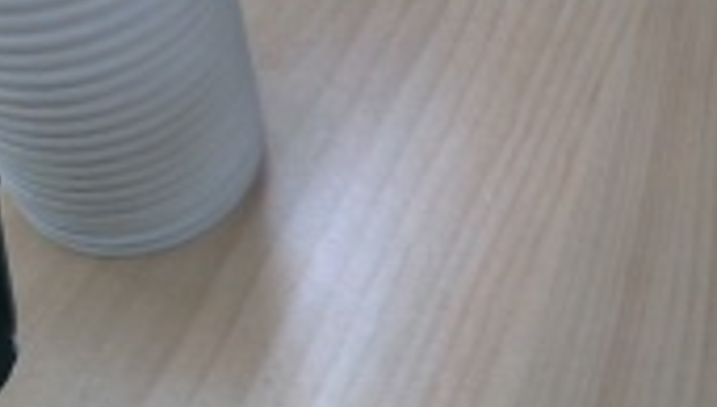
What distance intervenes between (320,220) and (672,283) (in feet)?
0.308

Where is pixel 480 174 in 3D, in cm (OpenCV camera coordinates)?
(3.4, -0.8, 25.4)

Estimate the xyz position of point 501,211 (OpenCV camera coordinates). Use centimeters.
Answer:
(3.9, 0.2, 24.7)

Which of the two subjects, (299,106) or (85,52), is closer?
(85,52)

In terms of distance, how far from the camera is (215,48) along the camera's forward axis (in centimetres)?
20.8

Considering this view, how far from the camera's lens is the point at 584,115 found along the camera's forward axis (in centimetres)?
26.5

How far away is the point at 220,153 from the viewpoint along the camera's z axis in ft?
0.756

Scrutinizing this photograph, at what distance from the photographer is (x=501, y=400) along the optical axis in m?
0.218

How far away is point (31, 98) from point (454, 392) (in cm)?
11.7

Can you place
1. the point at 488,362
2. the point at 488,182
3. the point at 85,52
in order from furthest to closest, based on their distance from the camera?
the point at 488,182 > the point at 488,362 > the point at 85,52

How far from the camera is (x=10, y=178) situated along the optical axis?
0.740ft

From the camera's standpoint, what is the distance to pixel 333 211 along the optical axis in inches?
9.80

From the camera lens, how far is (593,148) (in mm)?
257

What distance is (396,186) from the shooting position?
0.828ft

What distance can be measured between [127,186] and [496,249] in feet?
0.313

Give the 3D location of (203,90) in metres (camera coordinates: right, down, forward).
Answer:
(-0.035, -0.026, 0.210)

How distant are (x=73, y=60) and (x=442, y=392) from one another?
11.3 centimetres

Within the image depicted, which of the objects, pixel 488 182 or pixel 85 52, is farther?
pixel 488 182

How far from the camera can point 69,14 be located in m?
0.173

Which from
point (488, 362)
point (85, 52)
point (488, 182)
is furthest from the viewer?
point (488, 182)

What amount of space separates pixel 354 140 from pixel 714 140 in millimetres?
104

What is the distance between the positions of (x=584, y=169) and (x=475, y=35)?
0.059 metres
